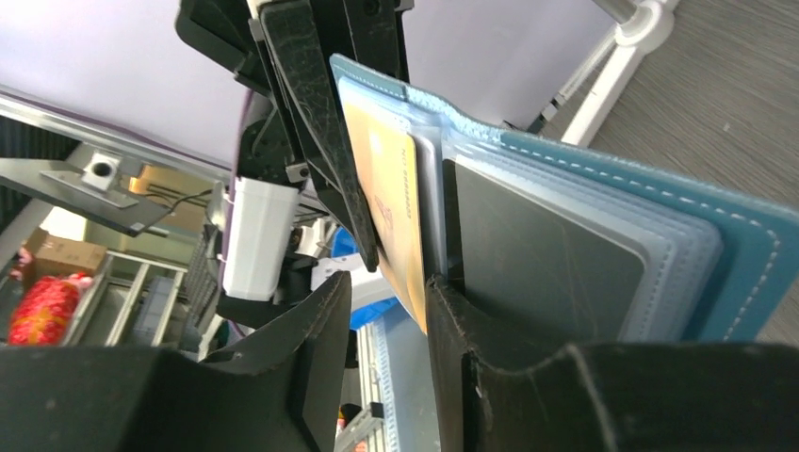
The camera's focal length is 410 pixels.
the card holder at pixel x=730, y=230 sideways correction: Right: 5 centimeters
